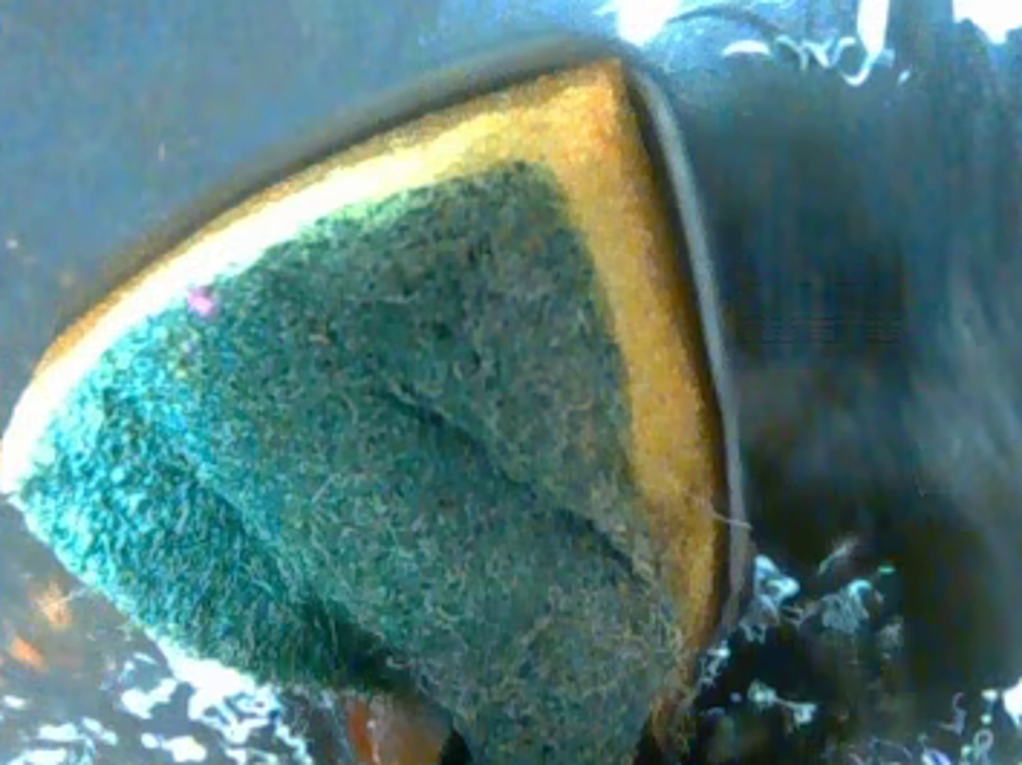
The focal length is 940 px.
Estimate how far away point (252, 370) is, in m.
0.076
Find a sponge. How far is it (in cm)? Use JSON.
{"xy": [362, 451], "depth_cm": 7.5}
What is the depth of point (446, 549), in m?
0.074
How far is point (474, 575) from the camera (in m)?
0.073
